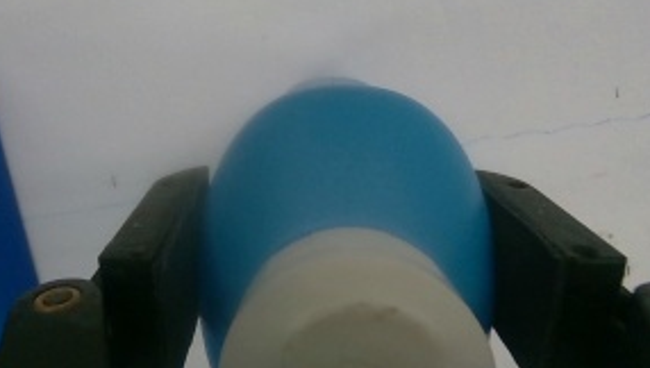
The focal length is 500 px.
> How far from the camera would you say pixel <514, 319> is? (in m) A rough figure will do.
The distance between the lens and pixel <514, 319> is 0.09 m.
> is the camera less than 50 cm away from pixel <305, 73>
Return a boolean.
true
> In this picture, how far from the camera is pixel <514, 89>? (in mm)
Along the camera's viewing axis, pixel <514, 89> is 243 mm out.
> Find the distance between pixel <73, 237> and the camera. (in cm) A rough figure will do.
Seen from the camera, pixel <73, 237> lies at a depth of 25 cm.
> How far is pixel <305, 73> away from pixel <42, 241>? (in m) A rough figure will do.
The estimated distance from pixel <42, 241> to pixel <305, 73> is 0.16 m.
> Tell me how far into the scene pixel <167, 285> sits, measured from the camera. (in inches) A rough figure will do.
Pixel <167, 285> lies at roughly 3 in from the camera.
